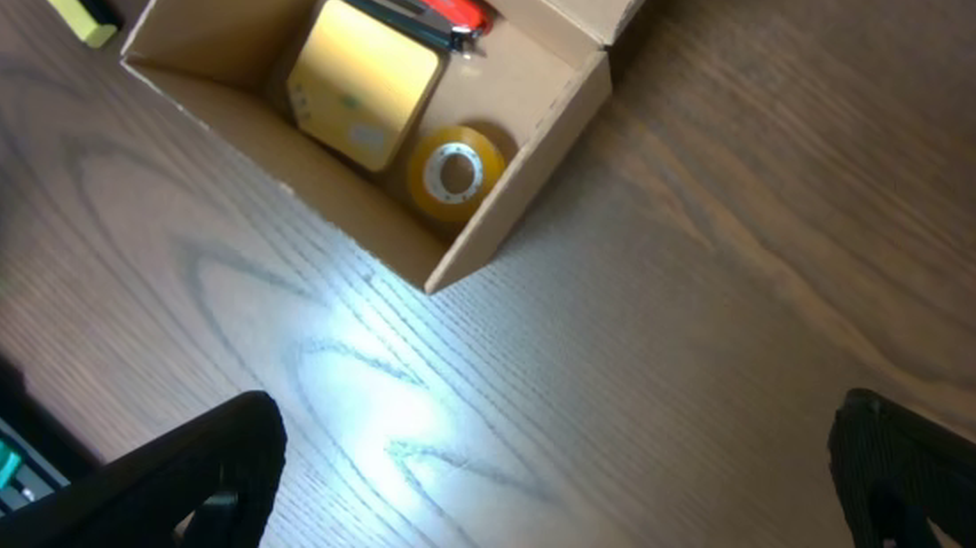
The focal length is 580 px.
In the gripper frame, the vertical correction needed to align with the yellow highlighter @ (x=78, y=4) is 1.9 inches up.
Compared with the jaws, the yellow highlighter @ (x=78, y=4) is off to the left.
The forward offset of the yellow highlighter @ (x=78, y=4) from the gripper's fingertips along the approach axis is 12.5 inches.
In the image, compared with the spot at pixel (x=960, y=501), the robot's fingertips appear higher.
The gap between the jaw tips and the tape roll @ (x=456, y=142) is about 10.2 inches.
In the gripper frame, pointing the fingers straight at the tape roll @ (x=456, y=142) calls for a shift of 2.2 inches left and 0.9 inches down.
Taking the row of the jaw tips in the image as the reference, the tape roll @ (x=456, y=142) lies above it.
